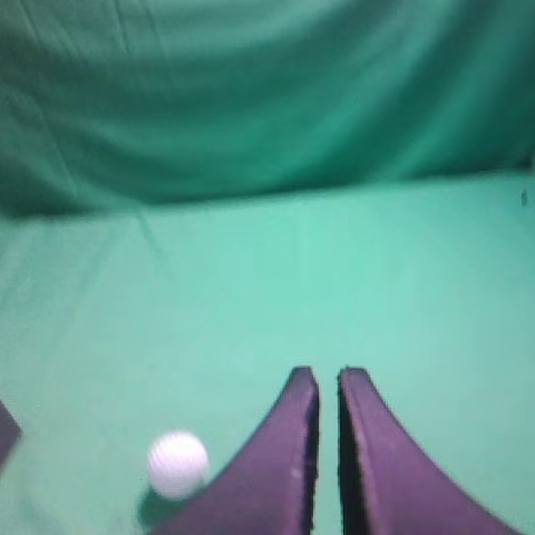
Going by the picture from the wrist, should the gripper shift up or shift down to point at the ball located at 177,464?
In the picture, down.

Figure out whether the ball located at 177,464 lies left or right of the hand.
Left, as far as I can tell.

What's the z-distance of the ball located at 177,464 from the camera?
Around 14.0 inches.

